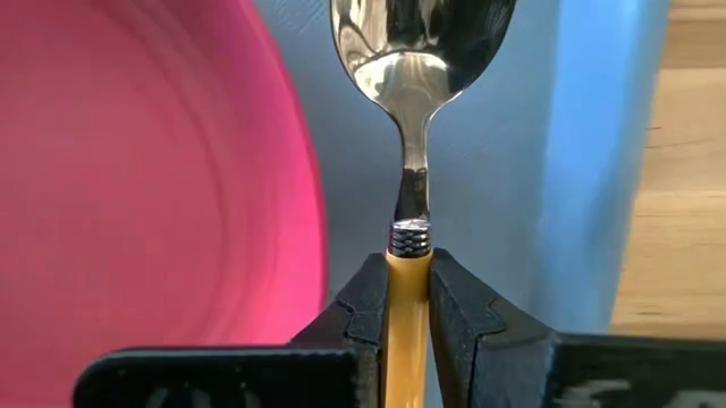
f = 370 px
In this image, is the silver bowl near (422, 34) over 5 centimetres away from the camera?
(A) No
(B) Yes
B
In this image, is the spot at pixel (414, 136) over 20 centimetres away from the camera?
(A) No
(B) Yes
A
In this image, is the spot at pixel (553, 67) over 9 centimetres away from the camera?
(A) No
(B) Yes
B
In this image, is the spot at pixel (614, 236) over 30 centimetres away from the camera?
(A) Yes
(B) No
B
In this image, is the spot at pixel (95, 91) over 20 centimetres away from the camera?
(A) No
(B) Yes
A
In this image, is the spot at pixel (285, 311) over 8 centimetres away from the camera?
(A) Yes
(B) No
A
